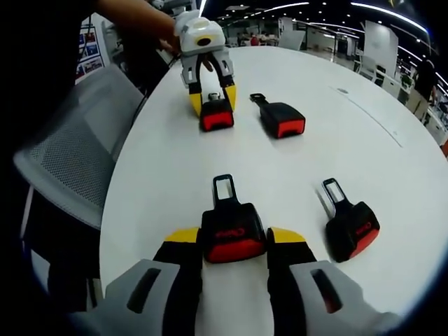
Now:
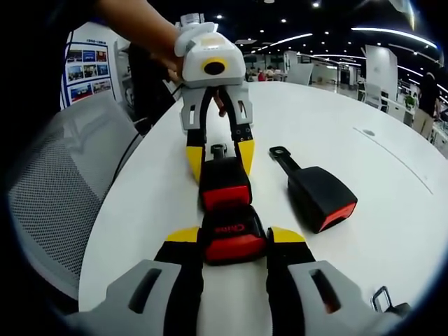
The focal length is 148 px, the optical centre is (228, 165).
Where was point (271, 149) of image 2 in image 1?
[251, 95]
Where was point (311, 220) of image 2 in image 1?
[274, 132]
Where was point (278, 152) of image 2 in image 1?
[256, 96]
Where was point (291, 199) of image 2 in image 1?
[262, 122]
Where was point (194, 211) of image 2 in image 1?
[196, 136]
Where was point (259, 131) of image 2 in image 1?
[244, 85]
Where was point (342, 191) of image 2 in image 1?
[295, 113]
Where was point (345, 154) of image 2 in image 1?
[314, 101]
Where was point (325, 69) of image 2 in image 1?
[321, 37]
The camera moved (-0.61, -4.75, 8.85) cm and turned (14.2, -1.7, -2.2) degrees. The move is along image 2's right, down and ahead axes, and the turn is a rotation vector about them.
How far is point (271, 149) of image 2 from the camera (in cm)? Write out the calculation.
Match in image 1: (251, 95)
Lens distortion: too large to triangulate
Depth ≈ 24.3 cm
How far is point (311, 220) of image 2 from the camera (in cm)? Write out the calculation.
Match in image 1: (274, 132)
Lens distortion: too large to triangulate
Depth ≈ 11.6 cm
